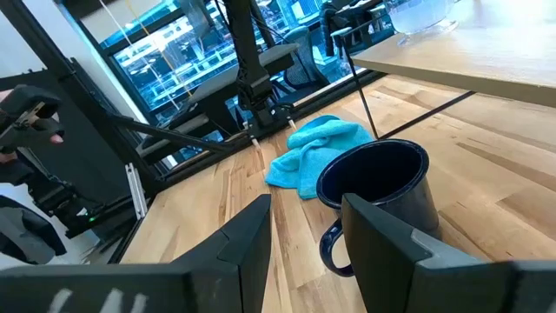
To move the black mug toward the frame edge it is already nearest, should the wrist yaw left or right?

left

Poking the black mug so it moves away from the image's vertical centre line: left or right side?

left

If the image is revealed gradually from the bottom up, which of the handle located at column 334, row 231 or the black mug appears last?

the black mug

